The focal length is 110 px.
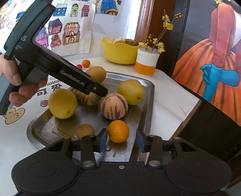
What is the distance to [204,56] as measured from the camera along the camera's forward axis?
463 mm

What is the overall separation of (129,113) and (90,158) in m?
0.172

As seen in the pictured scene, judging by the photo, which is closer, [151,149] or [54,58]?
[151,149]

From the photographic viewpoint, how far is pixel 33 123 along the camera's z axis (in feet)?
0.511

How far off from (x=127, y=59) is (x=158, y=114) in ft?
0.957

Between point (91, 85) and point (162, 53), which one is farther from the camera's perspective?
point (162, 53)

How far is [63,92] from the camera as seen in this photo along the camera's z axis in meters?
0.179

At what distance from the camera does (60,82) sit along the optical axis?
300 mm

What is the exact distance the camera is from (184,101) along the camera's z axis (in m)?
0.317

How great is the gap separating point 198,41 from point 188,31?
0.085 metres

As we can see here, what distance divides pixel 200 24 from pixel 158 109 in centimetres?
59.6

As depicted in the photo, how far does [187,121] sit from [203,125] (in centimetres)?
51.7

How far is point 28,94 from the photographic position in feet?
0.401

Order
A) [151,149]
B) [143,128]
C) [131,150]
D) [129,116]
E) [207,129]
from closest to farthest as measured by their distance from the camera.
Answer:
1. [151,149]
2. [131,150]
3. [143,128]
4. [129,116]
5. [207,129]

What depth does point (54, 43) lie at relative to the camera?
34.9 centimetres

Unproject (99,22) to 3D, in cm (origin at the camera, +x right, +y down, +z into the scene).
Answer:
(-10.3, -38.5, 42.6)

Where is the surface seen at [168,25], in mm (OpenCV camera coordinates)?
(125, -211, 231)

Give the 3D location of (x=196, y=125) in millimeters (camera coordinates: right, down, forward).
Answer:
(499, 146, 625)

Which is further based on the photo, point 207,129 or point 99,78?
point 207,129

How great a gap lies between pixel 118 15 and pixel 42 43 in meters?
0.393

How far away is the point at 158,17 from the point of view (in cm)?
44.3

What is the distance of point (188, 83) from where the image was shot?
1.992ft

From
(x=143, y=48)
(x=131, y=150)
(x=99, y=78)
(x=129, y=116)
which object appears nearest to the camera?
(x=131, y=150)
